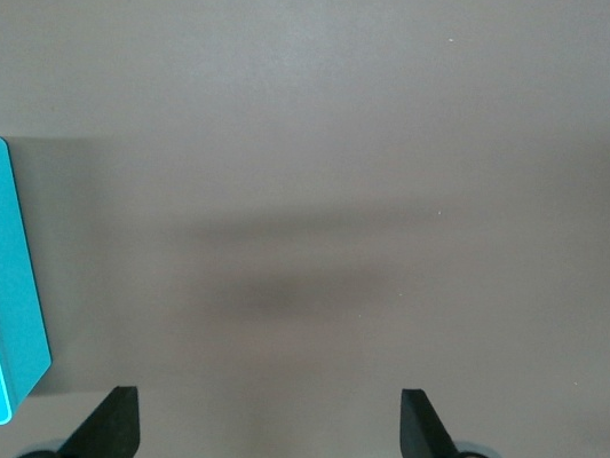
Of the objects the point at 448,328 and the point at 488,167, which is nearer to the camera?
the point at 488,167

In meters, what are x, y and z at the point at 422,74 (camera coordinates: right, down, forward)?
(0.132, -0.173, 0.498)

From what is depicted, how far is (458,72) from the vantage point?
498 mm

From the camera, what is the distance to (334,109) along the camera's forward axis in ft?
1.66

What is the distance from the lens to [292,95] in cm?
50.2

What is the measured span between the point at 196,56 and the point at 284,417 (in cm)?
47.9

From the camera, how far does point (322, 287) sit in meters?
0.56

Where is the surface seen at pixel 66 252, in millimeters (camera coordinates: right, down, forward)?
(-297, 29, 547)

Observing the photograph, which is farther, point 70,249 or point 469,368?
point 469,368

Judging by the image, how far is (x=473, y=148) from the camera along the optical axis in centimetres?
52.1

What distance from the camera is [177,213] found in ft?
1.76

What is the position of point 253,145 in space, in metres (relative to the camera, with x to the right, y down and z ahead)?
(-0.060, -0.097, 0.517)

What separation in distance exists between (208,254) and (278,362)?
0.17m

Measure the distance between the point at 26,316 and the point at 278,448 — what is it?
376 millimetres

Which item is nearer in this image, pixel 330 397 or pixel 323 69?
pixel 323 69

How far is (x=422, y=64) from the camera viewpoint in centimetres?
49.6

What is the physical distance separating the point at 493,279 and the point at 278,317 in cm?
27.9

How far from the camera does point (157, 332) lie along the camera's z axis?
0.58 metres

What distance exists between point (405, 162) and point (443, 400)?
33.3 centimetres

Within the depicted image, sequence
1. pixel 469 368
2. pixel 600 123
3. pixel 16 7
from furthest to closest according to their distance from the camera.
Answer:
pixel 469 368 > pixel 600 123 > pixel 16 7

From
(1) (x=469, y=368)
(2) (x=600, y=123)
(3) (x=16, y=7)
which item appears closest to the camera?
(3) (x=16, y=7)

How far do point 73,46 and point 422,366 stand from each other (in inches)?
22.77

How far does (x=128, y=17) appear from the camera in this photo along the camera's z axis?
478 millimetres
